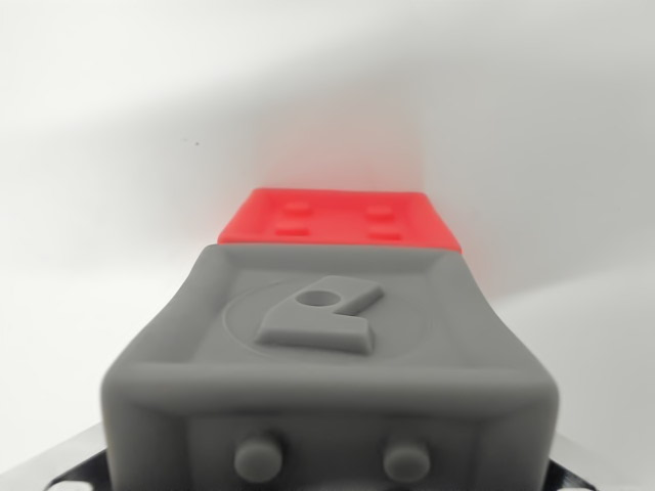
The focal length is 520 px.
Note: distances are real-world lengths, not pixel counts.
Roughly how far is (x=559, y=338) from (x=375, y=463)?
0.126 m

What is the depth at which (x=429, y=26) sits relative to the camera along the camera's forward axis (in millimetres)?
148

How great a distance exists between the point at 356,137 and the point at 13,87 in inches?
4.04

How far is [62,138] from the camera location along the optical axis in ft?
0.520

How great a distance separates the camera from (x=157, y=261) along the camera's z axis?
0.170 metres

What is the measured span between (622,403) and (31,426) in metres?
0.212

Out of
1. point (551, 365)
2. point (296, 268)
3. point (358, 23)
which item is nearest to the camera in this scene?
point (296, 268)

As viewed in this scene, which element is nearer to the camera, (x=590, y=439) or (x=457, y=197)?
(x=457, y=197)

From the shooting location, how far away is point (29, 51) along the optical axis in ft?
0.496

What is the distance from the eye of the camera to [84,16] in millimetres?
148

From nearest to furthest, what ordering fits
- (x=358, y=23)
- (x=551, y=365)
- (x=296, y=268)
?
1. (x=296, y=268)
2. (x=358, y=23)
3. (x=551, y=365)

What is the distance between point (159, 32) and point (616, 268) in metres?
0.158

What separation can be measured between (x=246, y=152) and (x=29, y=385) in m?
0.115

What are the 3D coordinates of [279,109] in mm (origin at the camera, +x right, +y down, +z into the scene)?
(-17, -41, 155)

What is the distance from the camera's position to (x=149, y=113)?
0.512 feet

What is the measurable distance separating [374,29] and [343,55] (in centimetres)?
1.1

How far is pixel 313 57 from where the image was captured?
0.495 feet

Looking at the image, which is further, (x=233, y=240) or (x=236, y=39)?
(x=236, y=39)

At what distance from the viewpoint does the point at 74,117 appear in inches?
6.17

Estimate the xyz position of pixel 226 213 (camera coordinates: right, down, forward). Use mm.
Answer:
(-35, -11, 165)

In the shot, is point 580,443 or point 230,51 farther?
point 580,443

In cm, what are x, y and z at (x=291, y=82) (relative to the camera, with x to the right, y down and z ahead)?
(-1.3, -4.9, 15.3)

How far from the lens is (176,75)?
153 mm
